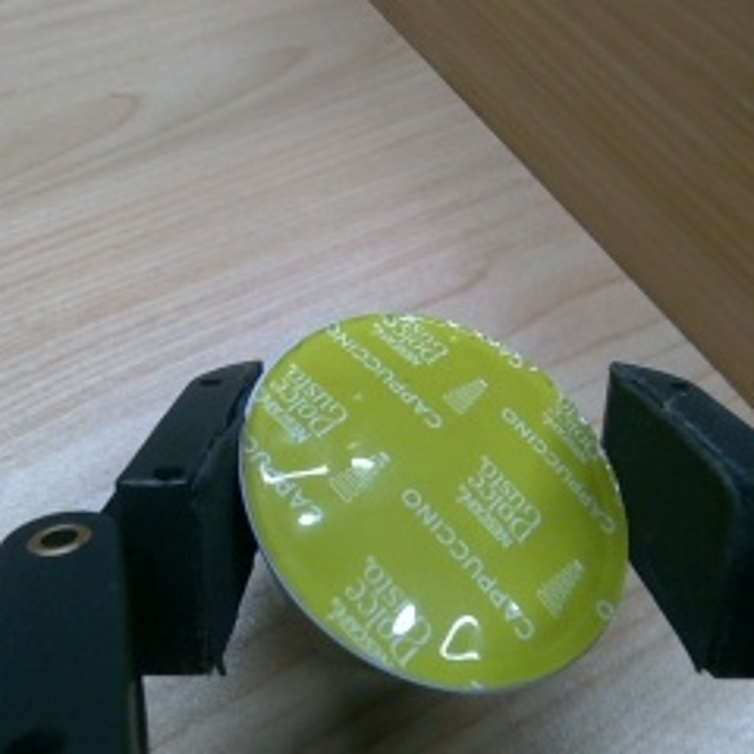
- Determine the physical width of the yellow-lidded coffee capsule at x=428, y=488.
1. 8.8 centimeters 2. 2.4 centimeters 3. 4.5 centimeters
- 3.
